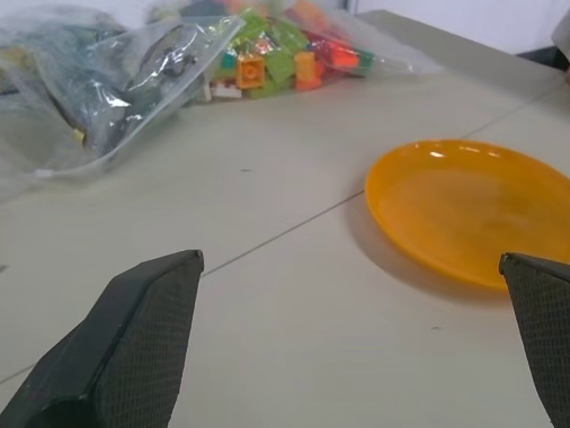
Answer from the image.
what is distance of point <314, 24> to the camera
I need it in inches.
24.5

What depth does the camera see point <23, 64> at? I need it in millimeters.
411

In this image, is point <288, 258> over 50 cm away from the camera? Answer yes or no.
no

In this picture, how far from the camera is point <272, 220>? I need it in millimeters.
370

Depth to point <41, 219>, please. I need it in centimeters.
37.1

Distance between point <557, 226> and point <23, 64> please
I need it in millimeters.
483

